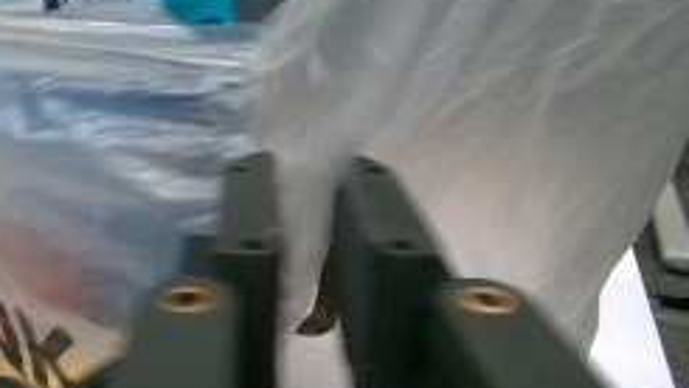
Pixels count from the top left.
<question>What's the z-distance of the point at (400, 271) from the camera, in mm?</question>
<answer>about 79 mm</answer>
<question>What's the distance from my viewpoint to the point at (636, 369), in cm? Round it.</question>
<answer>about 35 cm</answer>
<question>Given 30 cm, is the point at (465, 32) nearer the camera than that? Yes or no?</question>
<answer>yes</answer>
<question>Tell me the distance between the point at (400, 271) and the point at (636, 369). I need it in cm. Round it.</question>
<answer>about 32 cm</answer>
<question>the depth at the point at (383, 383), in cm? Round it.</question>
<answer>about 8 cm</answer>
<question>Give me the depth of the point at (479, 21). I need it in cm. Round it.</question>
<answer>about 12 cm</answer>
